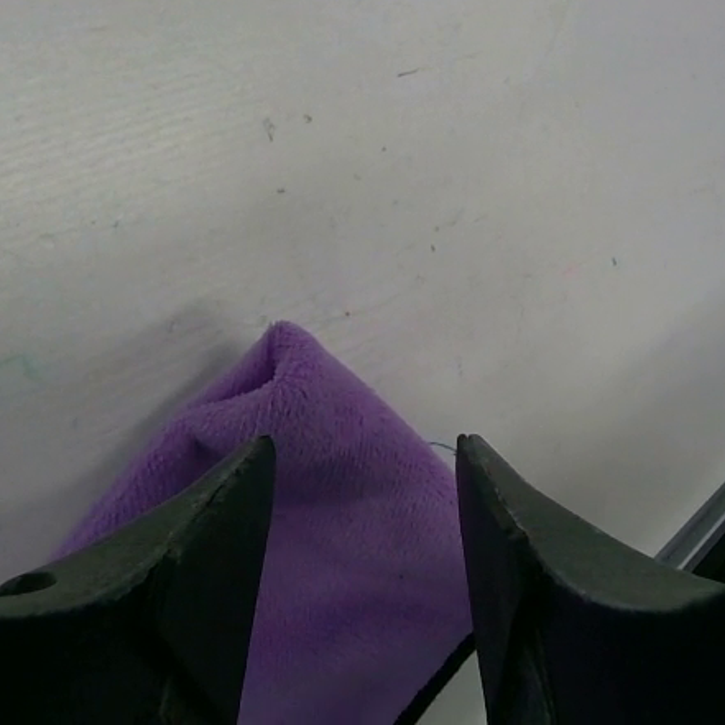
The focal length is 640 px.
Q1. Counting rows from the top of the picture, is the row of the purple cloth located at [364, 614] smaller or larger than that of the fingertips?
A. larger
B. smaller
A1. A

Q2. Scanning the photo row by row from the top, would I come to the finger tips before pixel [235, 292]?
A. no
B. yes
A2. A

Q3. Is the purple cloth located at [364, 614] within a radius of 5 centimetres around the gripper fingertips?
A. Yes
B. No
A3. B

